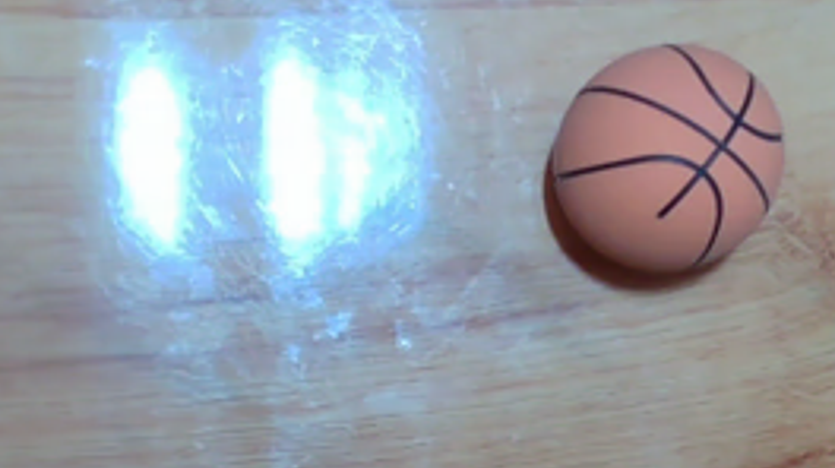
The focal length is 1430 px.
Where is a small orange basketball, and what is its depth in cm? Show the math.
Position in the image: (672, 156)
Opposite edges: (555, 158), (782, 158)
Span in pixels = 782 - 555 = 227 px
Actual span: about 5.8 cm
Depth = focal length * actual span / span in pixels = 1430 * 5.8 / 227 = 36.5 cm
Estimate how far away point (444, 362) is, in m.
0.42
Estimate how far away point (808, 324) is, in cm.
42.4
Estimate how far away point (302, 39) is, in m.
0.42
